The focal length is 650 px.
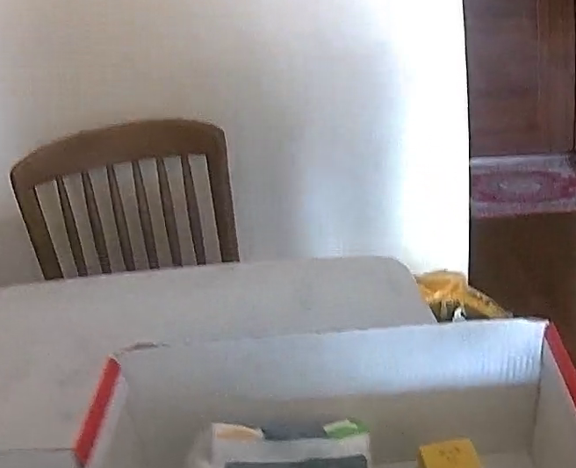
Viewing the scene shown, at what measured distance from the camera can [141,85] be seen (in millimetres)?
1338

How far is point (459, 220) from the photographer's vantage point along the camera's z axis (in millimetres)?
1506

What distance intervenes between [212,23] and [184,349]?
3.379ft

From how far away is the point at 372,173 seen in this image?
4.754ft

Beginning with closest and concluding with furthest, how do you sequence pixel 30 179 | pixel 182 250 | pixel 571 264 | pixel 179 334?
pixel 179 334, pixel 30 179, pixel 182 250, pixel 571 264

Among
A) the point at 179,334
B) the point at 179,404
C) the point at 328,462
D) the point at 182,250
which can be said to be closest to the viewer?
the point at 328,462

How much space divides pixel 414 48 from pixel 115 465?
1.17m

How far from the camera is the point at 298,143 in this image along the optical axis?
1.41 m

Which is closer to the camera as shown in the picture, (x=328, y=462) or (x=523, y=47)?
(x=328, y=462)

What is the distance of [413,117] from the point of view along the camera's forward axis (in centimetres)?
140.1

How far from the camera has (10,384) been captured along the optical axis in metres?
0.58

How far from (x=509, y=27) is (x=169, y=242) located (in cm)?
218.4

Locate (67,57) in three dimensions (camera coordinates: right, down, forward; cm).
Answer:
(-45.6, -38.5, 129.9)

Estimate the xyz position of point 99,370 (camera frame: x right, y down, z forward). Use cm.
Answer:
(-17.6, 12.4, 58.3)

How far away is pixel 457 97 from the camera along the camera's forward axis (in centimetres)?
138.5

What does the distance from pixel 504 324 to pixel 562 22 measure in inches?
115.59

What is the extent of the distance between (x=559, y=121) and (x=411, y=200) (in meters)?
1.97

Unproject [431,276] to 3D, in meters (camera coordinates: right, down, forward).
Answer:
(0.344, 0.095, 1.547)

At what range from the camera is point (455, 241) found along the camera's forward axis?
1.53 metres

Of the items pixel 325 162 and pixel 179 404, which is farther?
pixel 325 162

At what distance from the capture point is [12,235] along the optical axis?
1.45 metres

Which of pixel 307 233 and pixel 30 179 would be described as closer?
pixel 30 179

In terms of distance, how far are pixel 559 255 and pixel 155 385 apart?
7.140 ft
